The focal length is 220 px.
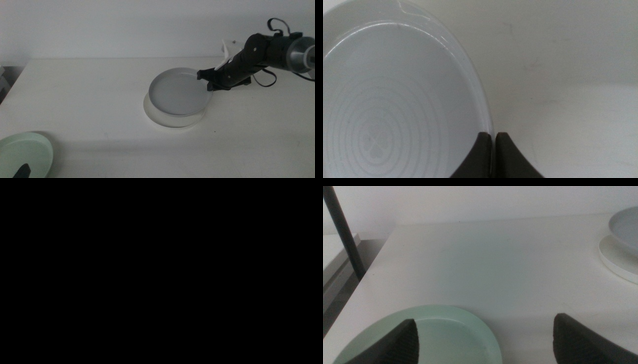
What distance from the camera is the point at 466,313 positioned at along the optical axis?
0.315 meters

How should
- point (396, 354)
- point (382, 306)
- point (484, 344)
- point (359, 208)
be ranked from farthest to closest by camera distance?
1. point (359, 208)
2. point (382, 306)
3. point (484, 344)
4. point (396, 354)

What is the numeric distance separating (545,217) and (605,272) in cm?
28.6

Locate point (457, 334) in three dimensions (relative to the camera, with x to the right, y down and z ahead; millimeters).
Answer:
(-30, 77, 291)

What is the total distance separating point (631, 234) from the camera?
1.565 ft

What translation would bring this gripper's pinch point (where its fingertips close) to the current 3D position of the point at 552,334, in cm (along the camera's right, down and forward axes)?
(8.8, 4.5, 16.9)

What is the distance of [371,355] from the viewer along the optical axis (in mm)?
81

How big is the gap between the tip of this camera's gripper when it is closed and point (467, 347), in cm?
16.6

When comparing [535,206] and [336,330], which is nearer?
[336,330]

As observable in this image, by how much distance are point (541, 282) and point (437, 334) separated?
0.195 m

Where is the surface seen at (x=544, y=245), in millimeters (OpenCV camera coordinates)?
(143, -66, 494)

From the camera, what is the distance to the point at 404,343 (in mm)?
99

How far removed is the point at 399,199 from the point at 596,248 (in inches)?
19.00

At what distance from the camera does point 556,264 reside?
0.425 m

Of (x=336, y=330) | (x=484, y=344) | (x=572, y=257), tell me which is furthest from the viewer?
(x=572, y=257)

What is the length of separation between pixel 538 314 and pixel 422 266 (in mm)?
244

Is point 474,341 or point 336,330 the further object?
point 336,330

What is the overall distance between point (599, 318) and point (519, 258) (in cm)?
19.1

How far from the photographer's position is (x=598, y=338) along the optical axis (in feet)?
0.293

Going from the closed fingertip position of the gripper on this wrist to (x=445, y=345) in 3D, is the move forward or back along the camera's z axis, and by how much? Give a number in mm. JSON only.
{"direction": "forward", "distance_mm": 159}

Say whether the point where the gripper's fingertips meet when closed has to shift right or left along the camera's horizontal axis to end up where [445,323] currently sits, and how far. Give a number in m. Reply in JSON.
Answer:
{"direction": "left", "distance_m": 0.052}

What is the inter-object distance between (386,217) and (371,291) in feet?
0.942

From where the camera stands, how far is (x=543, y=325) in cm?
30.1

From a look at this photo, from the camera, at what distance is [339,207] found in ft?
1.219

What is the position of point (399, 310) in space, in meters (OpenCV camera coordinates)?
(-0.113, 0.050, 0.315)

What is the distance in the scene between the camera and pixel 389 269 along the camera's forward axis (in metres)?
0.442
